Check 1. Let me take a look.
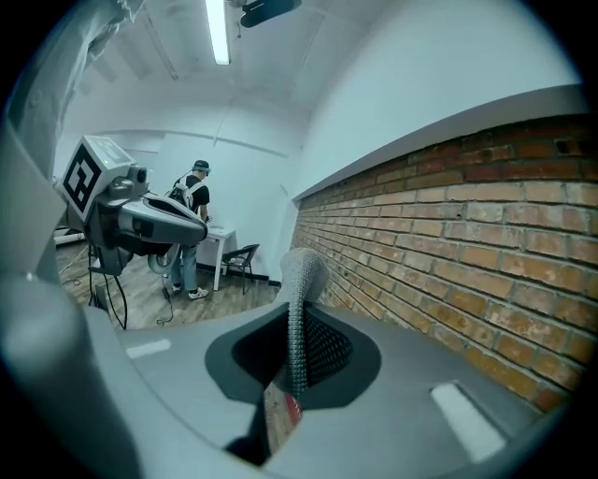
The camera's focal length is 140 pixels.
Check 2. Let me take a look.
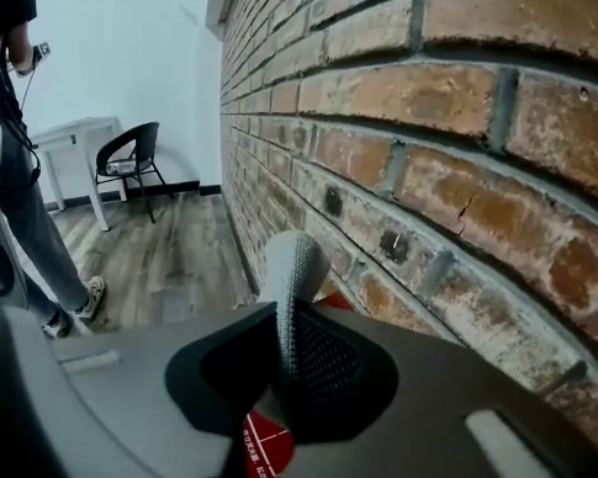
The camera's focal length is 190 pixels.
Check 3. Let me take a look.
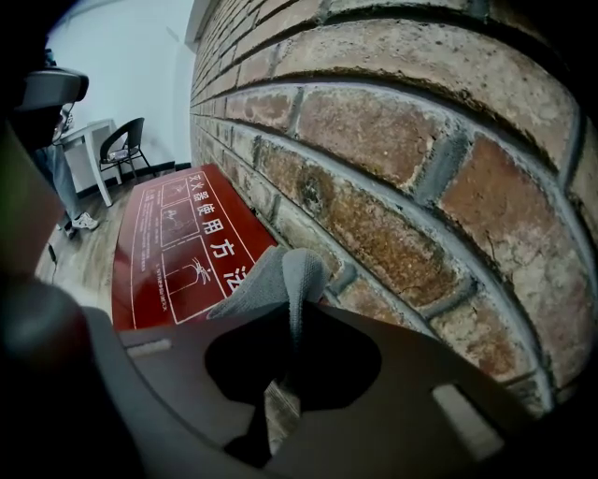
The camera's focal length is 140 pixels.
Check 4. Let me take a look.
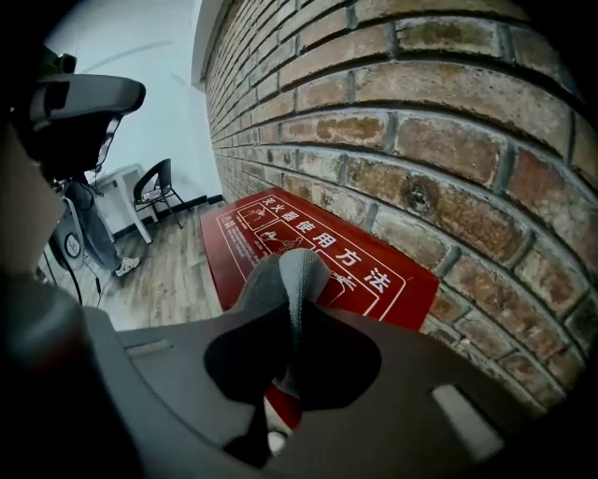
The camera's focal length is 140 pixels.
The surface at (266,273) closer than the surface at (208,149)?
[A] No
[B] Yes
B
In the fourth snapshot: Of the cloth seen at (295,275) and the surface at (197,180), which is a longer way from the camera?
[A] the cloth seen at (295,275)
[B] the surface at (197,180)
B
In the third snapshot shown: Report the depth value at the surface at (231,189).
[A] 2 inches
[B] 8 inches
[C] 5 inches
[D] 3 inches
B
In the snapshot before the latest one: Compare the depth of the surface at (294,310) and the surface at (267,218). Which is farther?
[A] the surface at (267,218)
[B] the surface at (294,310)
A
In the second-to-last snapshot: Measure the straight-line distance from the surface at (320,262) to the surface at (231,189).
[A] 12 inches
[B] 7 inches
B
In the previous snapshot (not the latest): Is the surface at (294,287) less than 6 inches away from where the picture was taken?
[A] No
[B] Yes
B
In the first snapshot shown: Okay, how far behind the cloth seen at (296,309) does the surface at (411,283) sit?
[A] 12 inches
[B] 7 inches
A
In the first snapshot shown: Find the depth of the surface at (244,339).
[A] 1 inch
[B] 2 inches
B
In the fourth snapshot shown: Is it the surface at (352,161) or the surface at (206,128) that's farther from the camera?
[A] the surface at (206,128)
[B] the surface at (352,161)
A
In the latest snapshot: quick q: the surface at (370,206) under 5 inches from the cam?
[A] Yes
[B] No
B
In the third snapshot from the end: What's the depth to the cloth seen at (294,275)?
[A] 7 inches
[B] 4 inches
B
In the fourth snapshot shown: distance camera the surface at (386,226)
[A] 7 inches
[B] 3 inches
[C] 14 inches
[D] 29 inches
A
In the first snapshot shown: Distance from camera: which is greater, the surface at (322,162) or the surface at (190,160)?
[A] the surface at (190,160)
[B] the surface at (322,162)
A
